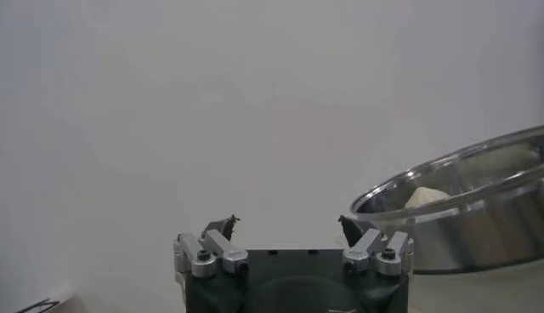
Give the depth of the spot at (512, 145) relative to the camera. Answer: 40.6 cm
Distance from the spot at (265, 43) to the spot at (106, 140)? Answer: 44.8 cm
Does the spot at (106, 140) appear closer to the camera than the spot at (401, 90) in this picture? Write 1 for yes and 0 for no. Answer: 1
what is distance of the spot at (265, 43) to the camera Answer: 70.8 cm
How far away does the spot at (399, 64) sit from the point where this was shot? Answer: 75.3 cm
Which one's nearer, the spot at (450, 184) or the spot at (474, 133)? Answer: The spot at (450, 184)
